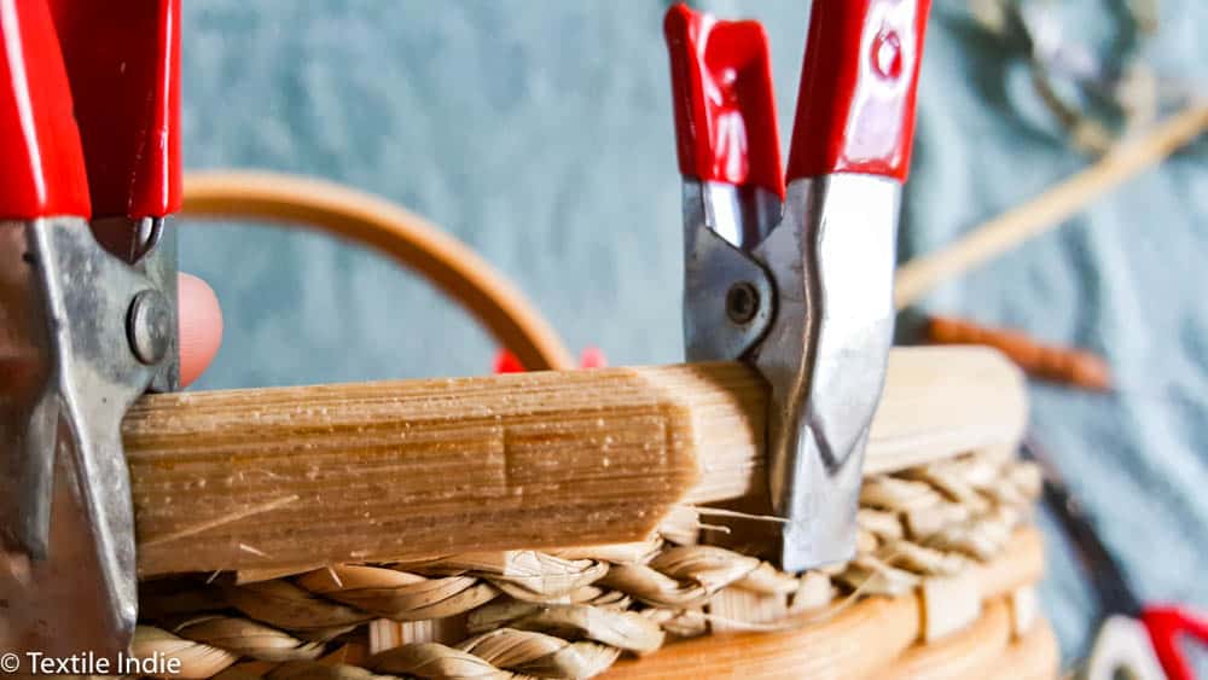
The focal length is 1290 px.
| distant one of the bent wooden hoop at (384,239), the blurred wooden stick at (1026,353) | the blurred wooden stick |
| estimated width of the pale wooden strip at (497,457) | 1.9 centimeters |
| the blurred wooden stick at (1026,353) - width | 1.0 centimeters |
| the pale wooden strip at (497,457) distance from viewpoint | 14.1 centimeters |
